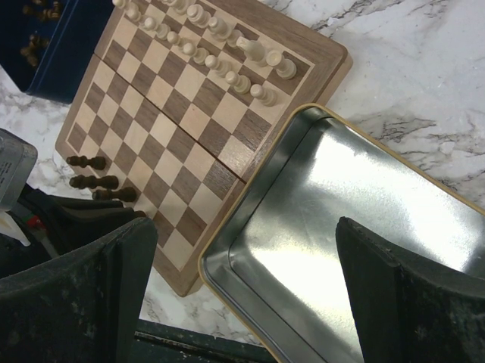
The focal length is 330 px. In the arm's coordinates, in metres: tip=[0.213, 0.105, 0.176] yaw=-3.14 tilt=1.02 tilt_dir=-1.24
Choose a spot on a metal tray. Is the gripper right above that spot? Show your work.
Metal tray: at (330, 175)
Spot straight below the gripper: (337, 215)
Gap right in the picture ≈ -0.004 m
Gap up in the picture ≈ 0.035 m
Picture right, in the arm's axes = (cos(yaw), sin(yaw)) = (cos(-3.14), sin(-3.14)) = (-1.000, -0.002)
Picture up, in the arm's axes = (-sin(yaw), cos(yaw)) = (0.002, -1.000)
Move = gap right × picture right + gap up × picture up = -0.004 × (-1.000, -0.002) + 0.035 × (0.002, -1.000) = (0.004, -0.035) m
Goal = tip + move = (0.213, 0.105) + (0.004, -0.035) = (0.217, 0.070) m
Distance to move = √(0.004² + (-0.035)²) = 0.035 m
Lined up (within 0.02 m)? 0.035 ≥ 0.02, so no
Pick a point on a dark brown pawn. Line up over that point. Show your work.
Dark brown pawn: at (125, 194)
Spot straight below the gripper: (337, 215)
Gap right in the picture ≈ -0.227 m
Gap up in the picture ≈ 0.022 m
Picture right, in the arm's axes = (cos(yaw), sin(yaw)) = (cos(-3.14), sin(-3.14)) = (-1.000, -0.002)
Picture up, in the arm's axes = (-sin(yaw), cos(yaw)) = (0.002, -1.000)
Move = gap right × picture right + gap up × picture up = -0.227 × (-1.000, -0.002) + 0.022 × (0.002, -1.000) = (0.227, -0.022) m
Goal = tip + move = (0.213, 0.105) + (0.227, -0.022) = (0.440, 0.083) m
Distance to move = √(0.227² + (-0.022)²) = 0.228 m
Lined up before the move (within 0.02 m)? 0.228 ≥ 0.02, so no
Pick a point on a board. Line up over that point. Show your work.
Board: at (183, 134)
Spot straight below the gripper: (337, 215)
Gap right in the picture ≈ -0.150 m
Gap up in the picture ≈ 0.084 m
Picture right, in the arm's axes = (cos(yaw), sin(yaw)) = (cos(-3.14), sin(-3.14)) = (-1.000, -0.002)
Picture up, in the arm's axes = (-sin(yaw), cos(yaw)) = (0.002, -1.000)
Move = gap right × picture right + gap up × picture up = -0.150 × (-1.000, -0.002) + 0.084 × (0.002, -1.000) = (0.150, -0.084) m
Goal = tip + move = (0.213, 0.105) + (0.150, -0.084) = (0.363, 0.021) m
Distance to move = √(0.150² + (-0.084)²) = 0.172 m
Lined up before the move (within 0.02 m)? 0.172 ≥ 0.02, so no
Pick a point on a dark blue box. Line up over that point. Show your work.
Dark blue box: at (49, 82)
Spot straight below the gripper: (337, 215)
Gap right in the picture ≈ -0.361 m
Gap up in the picture ≈ 0.174 m
Picture right, in the arm's axes = (cos(yaw), sin(yaw)) = (cos(-3.14), sin(-3.14)) = (-1.000, -0.002)
Picture up, in the arm's axes = (-sin(yaw), cos(yaw)) = (0.002, -1.000)
Move = gap right × picture right + gap up × picture up = -0.361 × (-1.000, -0.002) + 0.174 × (0.002, -1.000) = (0.361, -0.173) m
Goal = tip + move = (0.213, 0.105) + (0.361, -0.173) = (0.574, -0.068) m
Distance to move = √(0.361² + (-0.173)²) = 0.400 m
Lined up before the move (within 0.02 m)? 0.400 ≥ 0.02, so no
